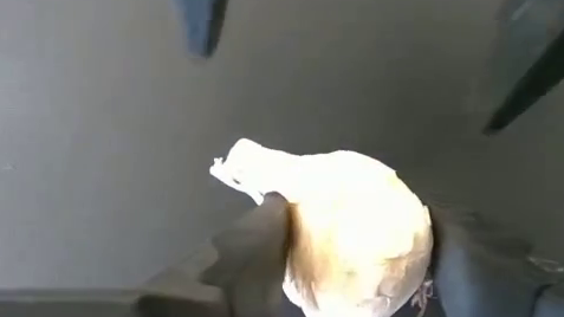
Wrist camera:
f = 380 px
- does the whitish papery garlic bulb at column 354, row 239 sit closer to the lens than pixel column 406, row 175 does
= Yes
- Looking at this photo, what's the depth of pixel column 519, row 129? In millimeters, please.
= 117
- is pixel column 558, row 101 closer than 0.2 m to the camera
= Yes
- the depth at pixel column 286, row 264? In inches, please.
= 3.4
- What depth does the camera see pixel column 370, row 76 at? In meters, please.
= 0.129
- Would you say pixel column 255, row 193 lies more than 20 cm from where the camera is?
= No
